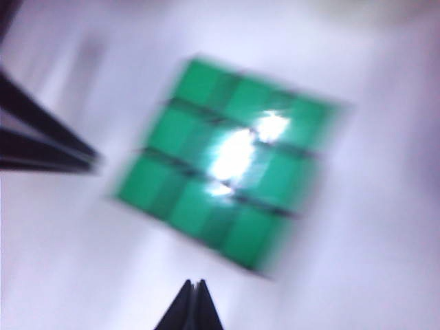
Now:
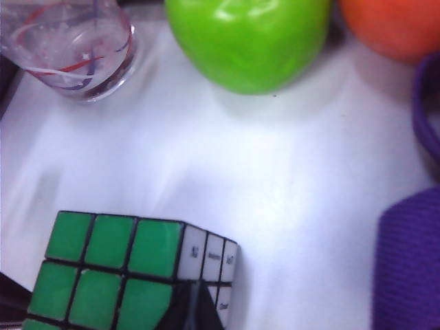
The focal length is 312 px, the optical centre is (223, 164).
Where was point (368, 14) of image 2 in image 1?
out of view
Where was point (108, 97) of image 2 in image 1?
out of view
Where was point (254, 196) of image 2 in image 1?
hidden
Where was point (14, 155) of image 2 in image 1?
[27, 49]
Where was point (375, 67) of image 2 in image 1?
out of view
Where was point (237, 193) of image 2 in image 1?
hidden
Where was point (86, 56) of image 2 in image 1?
out of view
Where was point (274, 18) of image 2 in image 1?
out of view
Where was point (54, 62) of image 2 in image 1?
out of view
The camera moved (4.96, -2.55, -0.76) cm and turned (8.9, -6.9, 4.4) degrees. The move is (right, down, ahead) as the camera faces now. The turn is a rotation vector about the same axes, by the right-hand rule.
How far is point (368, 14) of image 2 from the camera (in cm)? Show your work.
Same point in image 1: out of view, so can't triangulate
Depth ≈ 12.7 cm
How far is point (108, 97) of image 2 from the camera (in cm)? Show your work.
Same point in image 1: out of view, so can't triangulate
Depth ≈ 22.4 cm
